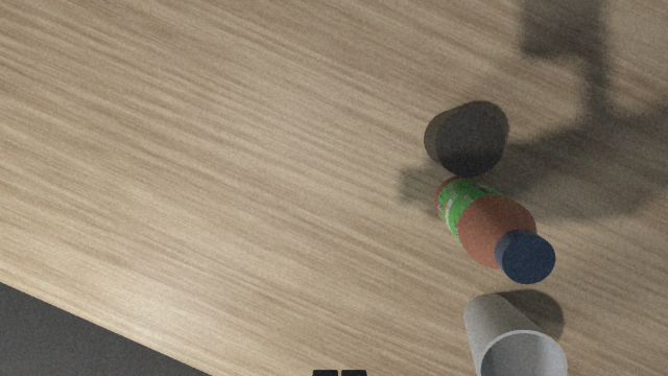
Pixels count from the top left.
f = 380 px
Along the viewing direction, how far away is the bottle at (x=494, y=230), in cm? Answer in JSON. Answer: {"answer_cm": 24.4}
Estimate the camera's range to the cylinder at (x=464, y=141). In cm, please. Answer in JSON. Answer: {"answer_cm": 30.5}
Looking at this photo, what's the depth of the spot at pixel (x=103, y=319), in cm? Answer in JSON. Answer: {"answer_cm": 42.8}
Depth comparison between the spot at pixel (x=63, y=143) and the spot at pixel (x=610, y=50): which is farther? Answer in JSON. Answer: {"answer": "spot at pixel (x=63, y=143)"}
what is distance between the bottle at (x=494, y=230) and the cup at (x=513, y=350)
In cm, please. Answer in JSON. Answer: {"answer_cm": 19.4}
